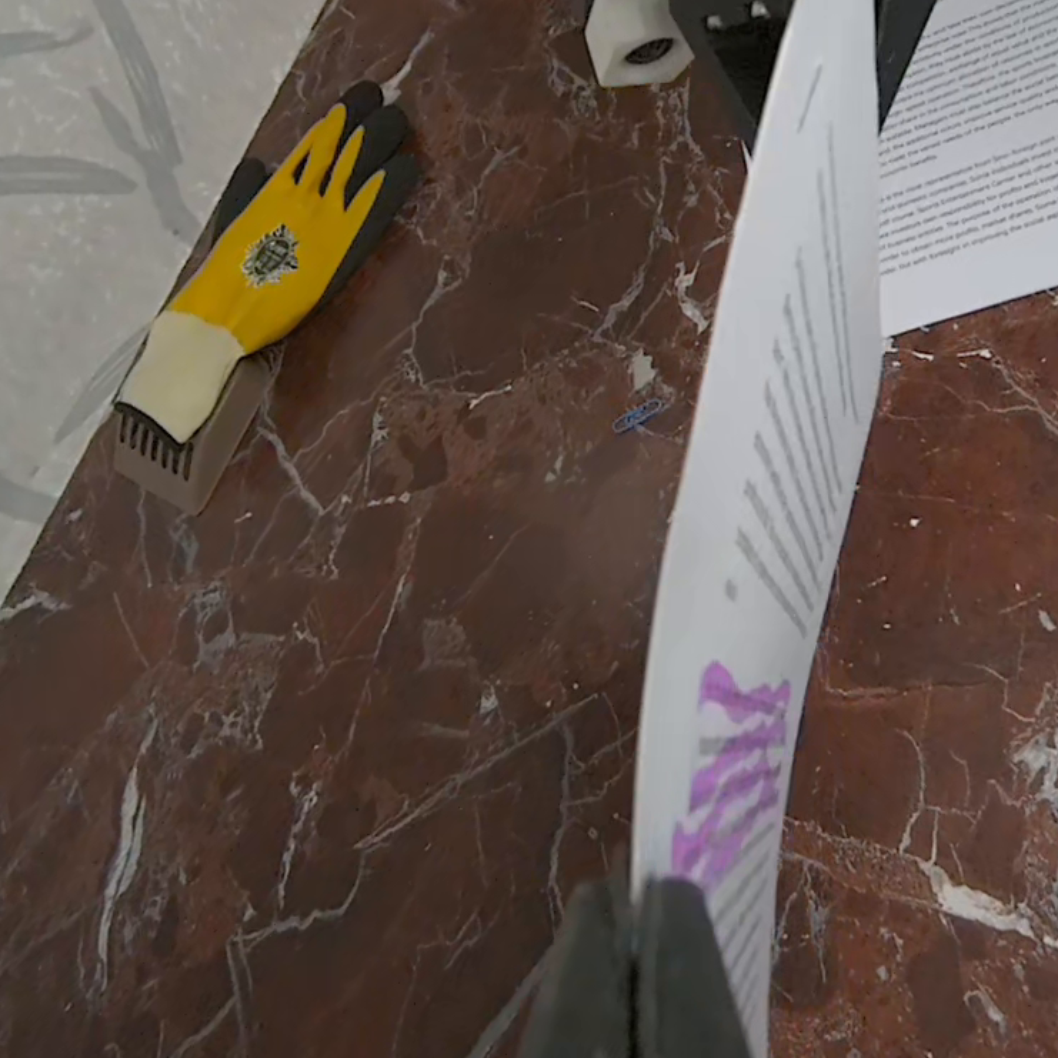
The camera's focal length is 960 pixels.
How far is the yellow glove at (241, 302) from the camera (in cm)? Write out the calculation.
Actual span ~ 23.1 cm
Edge pixels: (145, 415), (401, 117)
Span in pixels = sqrt((401 - 145)**2 + (415 - 117)**2) = 393 px
Distance from the camera = focal length * actual span / span in pixels = 960 * 23.1 / 393 = 56.4 cm
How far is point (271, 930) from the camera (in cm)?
47.0
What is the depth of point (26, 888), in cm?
53.4
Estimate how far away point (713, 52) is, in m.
0.26
